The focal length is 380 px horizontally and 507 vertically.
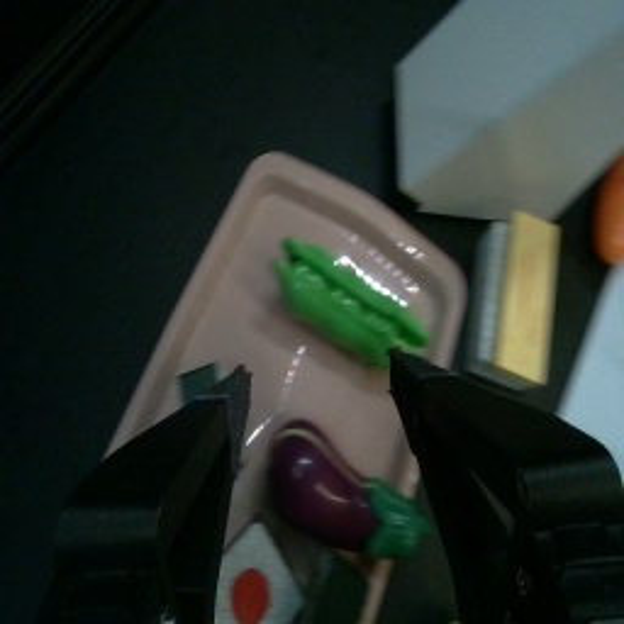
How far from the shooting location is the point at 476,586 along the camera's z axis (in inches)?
3.90

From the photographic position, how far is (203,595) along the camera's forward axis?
0.320 feet

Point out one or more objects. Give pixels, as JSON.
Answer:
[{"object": "eggplant", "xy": [318, 483]}, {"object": "white sushi", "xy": [244, 581]}, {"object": "tray", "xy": [269, 244]}]

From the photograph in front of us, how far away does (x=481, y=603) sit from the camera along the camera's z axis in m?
0.10

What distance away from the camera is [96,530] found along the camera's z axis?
0.226ft

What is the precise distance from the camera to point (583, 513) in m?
0.07

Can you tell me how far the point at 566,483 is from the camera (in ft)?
0.24

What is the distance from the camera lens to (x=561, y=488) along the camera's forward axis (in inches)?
2.82

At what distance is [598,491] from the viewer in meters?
0.07
